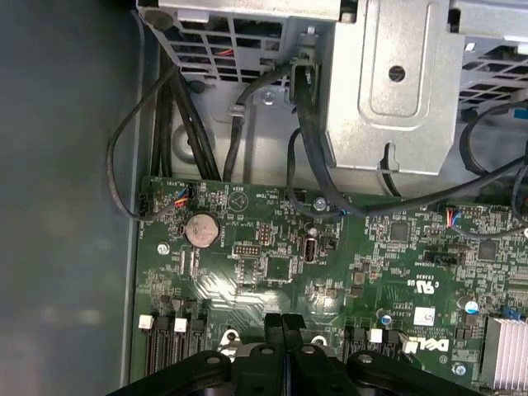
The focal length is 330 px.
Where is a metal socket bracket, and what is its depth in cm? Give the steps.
Location: (389, 88)
Opposite edges: (322, 80), (458, 88)
Size in pixels = sqrt((458 - 322)^2 + (88 - 80)^2) = 136 px
Physical size: about 5.1 cm
Distance = focal length * physical size / size in pixels = 330 * 5.1 / 136 = 12.4 cm
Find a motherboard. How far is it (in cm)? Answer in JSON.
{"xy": [393, 285], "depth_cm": 21.0}
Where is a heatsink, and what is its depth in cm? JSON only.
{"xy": [505, 363], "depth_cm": 20.4}
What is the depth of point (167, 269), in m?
0.207
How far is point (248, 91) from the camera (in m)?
0.204
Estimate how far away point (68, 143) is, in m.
0.127
